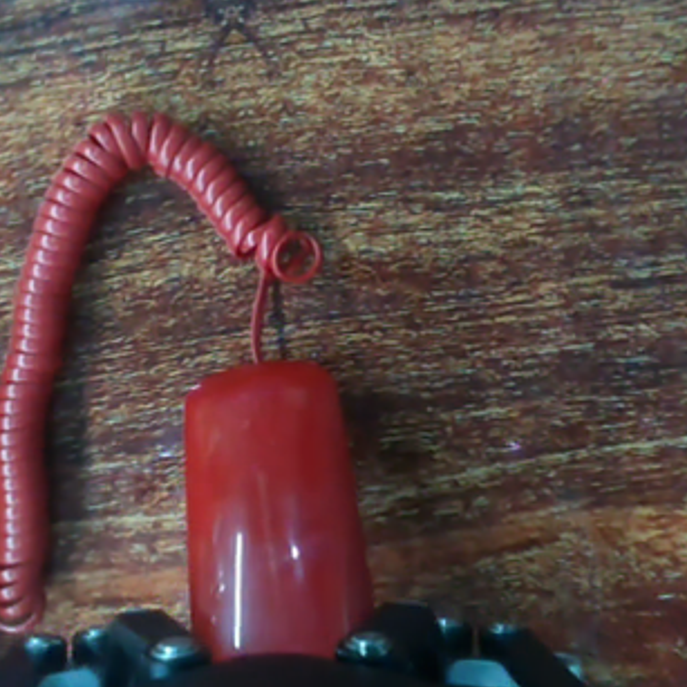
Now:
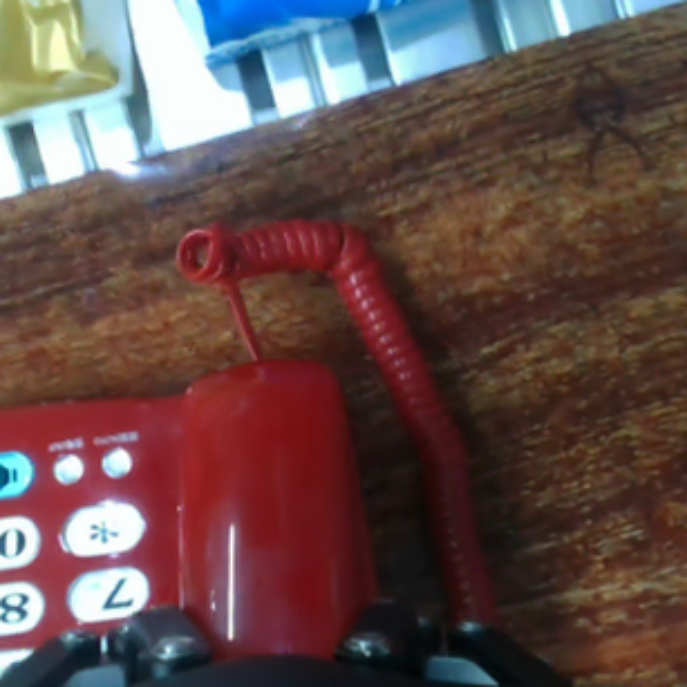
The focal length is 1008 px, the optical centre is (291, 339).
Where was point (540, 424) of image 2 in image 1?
[122, 337]
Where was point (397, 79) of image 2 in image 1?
out of view
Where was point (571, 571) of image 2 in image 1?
[134, 495]
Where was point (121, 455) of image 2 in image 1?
out of view
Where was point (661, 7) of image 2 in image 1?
out of view
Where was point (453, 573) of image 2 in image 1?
out of view
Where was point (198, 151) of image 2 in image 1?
out of view
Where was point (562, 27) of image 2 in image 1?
out of view
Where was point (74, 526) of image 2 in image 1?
out of view
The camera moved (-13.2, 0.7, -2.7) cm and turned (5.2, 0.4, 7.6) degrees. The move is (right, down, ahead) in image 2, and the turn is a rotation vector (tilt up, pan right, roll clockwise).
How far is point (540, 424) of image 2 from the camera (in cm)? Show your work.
Match in image 1: (122, 337)
Lens distortion: small
Without the rotation = (122, 337) rotated by (-5.2, -0.4, -7.6) degrees = (121, 452)
Shift in x = 121 - 540 = -419 px
Pixels from centre = 121 - 291 = -170 px
Depth = (focal length · move right - pixels from centre · move ahead) / shift = (1008 · (-13.2) - (-170) · (-2.7)) / (-419) = (-13305.6 - 459) / (-419) = -13764.6 / (-419) = 32.9 cm
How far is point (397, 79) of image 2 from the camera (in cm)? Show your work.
Match in image 1: out of view, so can't triangulate
Depth ≈ 33.3 cm
